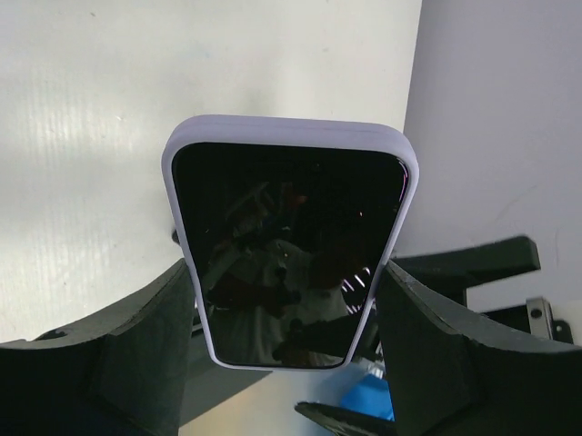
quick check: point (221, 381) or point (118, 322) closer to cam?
point (118, 322)
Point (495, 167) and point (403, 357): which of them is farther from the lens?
point (495, 167)
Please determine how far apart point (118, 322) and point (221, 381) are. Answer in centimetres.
48.3 centimetres
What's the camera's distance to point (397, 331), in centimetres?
10.4 centimetres
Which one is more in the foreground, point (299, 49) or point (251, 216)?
point (251, 216)
